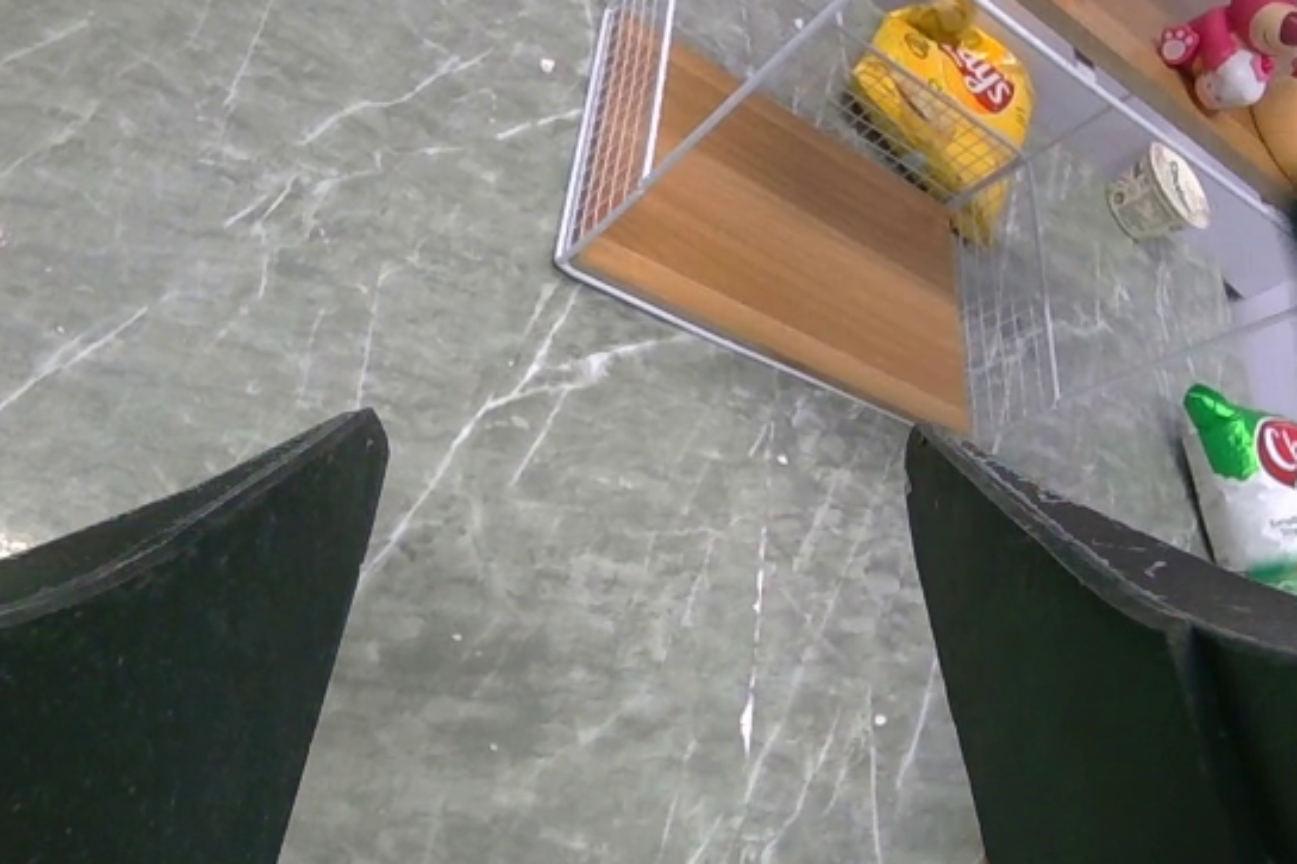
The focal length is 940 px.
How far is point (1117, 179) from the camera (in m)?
0.906
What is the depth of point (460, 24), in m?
0.503
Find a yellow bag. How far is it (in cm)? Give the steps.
Pixel: (936, 44)
Edge pixels: (886, 17), (1003, 164)
Apparent size = √((1003 - 886)² + (164 - 17)²) = 188 px
True size ≈ 15.3 cm
Distance = focal length · true size / apparent size = 940 · 15.3 / 188 = 76.5 cm
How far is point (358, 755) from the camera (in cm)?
33.4
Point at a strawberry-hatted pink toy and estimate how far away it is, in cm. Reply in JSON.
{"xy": [1281, 8], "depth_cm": 34.2}
